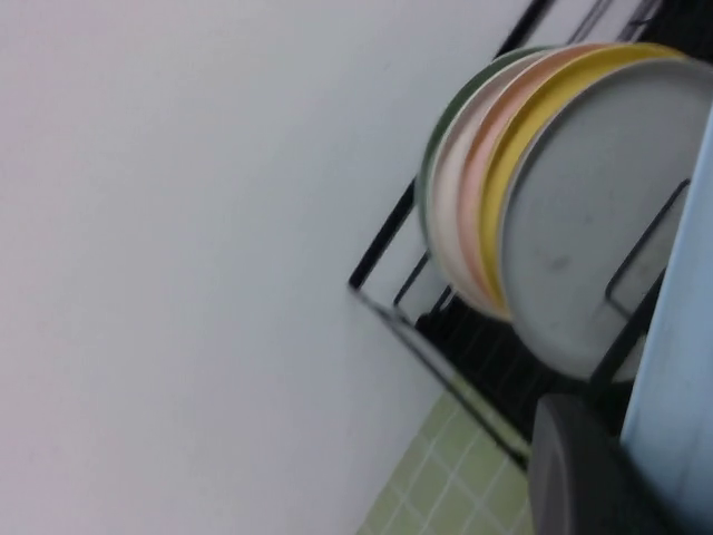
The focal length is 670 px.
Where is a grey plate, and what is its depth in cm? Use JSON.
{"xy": [597, 173], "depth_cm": 40.8}
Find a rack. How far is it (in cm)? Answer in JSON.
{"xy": [484, 348], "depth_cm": 63.2}
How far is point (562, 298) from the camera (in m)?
0.429
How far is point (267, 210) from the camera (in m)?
0.571
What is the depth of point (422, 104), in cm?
59.9
